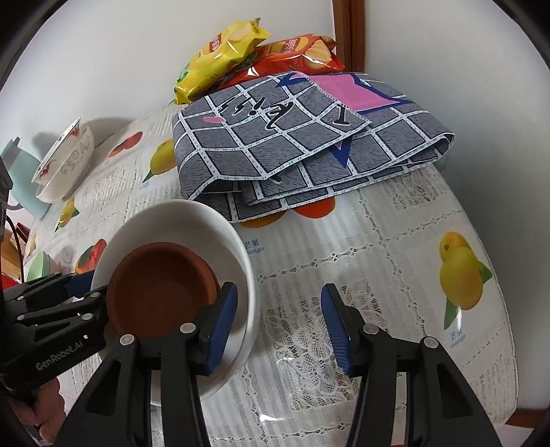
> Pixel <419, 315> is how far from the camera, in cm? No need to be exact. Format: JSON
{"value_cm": 11}
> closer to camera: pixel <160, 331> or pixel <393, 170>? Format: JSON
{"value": "pixel <160, 331>"}
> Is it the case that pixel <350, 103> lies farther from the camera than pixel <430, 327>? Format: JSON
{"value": true}
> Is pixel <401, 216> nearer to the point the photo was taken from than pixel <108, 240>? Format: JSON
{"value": true}
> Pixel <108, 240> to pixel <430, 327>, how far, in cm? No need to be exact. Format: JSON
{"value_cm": 32}
